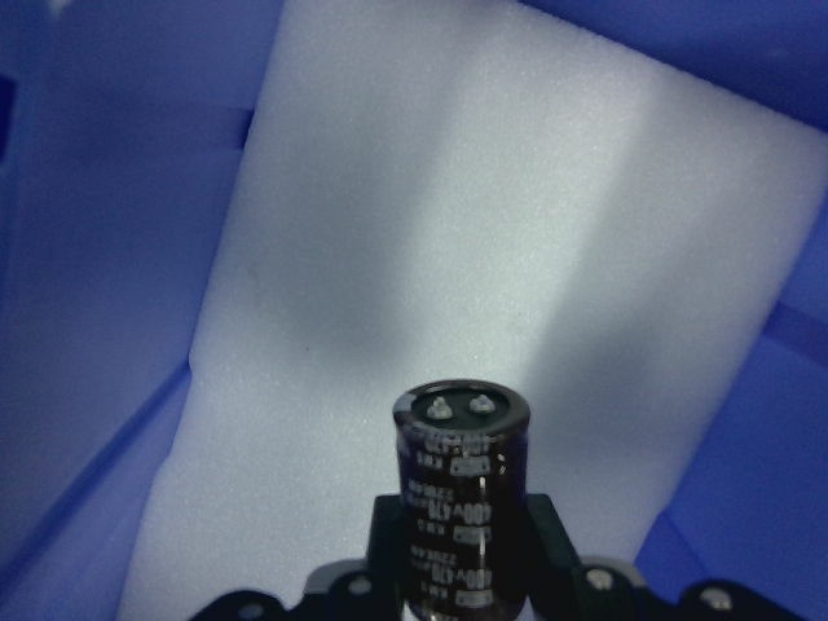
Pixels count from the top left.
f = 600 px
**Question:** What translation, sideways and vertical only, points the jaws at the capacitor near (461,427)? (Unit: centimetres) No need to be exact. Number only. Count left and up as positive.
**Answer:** [+0, +3]

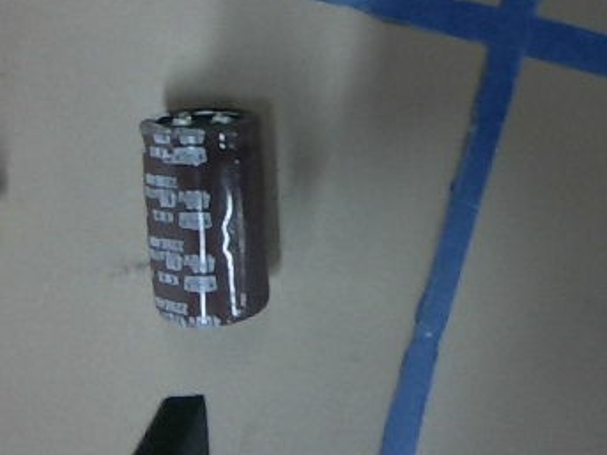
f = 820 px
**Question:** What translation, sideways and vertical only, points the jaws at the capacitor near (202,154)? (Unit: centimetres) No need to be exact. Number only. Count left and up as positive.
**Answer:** [+6, +4]

